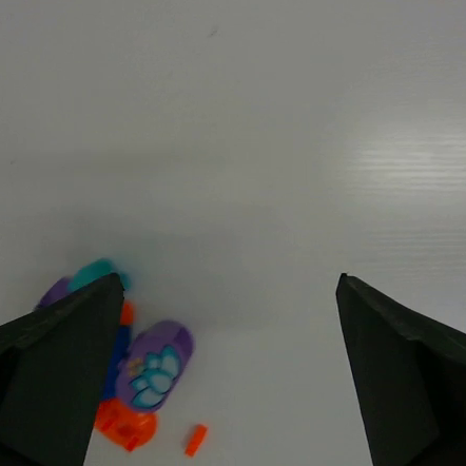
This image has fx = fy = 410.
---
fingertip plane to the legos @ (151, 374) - 2.8 centimeters
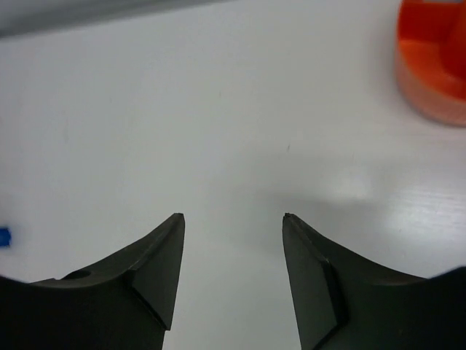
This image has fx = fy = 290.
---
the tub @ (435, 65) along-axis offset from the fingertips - 19.1 centimeters
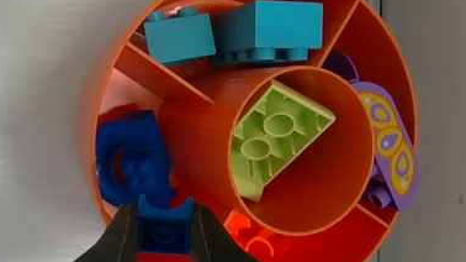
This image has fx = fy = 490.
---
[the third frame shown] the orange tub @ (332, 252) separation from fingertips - 11.3 centimeters
